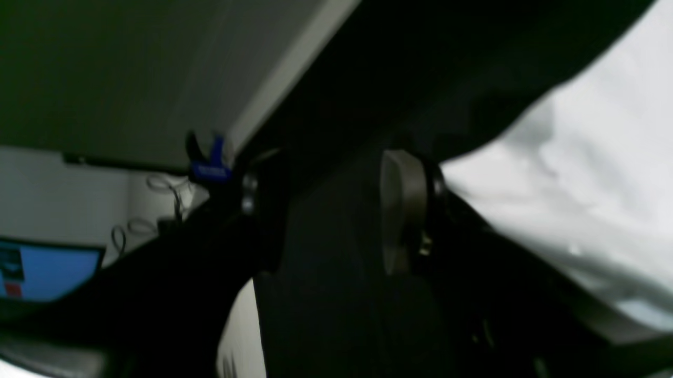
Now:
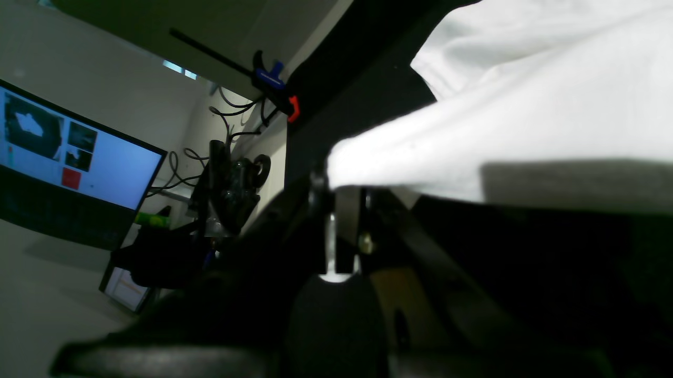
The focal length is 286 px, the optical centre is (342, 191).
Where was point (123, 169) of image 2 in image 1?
[61, 272]
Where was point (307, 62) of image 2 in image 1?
[253, 139]
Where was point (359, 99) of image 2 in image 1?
[330, 223]
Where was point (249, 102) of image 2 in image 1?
hidden
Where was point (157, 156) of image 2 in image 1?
[95, 253]
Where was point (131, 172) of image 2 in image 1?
[73, 272]
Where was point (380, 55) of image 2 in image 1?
[347, 171]
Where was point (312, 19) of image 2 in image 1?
[248, 85]
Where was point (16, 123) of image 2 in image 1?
out of view
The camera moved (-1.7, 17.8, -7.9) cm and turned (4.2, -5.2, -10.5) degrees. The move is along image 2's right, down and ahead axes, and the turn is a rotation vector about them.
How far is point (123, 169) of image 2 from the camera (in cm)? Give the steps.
In image 1: (61, 272)
Lens distortion: small
With the camera's turn undone = (61, 272) rotated by (-4.2, 5.2, 10.5) degrees = (93, 240)
Disparity in y = 240 - 169 = 71 px
Pixels from centre = 240 - 191 = 49 px
Depth = (focal length · move down - pixels from centre · move ahead) / disparity = (286 · 17.8 - 49 · (-7.9)) / 71 = (5090.8 - (-387.1)) / 71 = 5477.9 / 71 = 77.2 cm
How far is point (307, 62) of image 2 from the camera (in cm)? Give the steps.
In image 1: (253, 139)
Lens distortion: small
With the camera's turn undone = (253, 139) rotated by (-4.2, 5.2, 10.5) degrees = (290, 149)
Disparity in y = 149 - 62 = 87 px
Pixels from centre = 149 - 191 = -42 px
Depth = (focal length · move down - pixels from centre · move ahead) / disparity = (286 · 17.8 - (-42) · (-7.9)) / 87 = (5090.8 - 331.8) / 87 = 4759 / 87 = 54.7 cm
